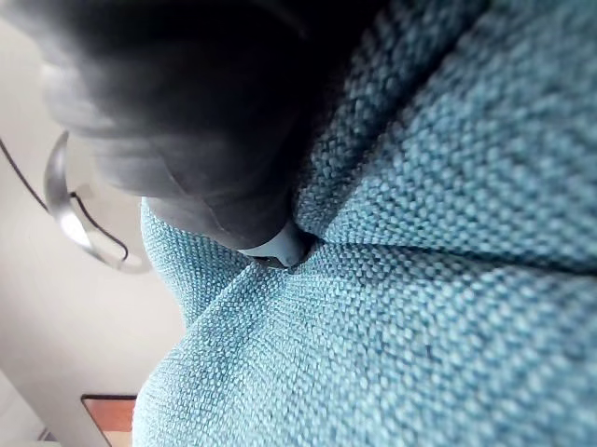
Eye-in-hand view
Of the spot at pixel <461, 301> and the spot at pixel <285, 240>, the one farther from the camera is the spot at pixel <285, 240>.
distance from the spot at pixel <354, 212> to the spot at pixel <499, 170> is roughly 2.8 centimetres
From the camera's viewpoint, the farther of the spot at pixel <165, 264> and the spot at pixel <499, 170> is the spot at pixel <165, 264>.
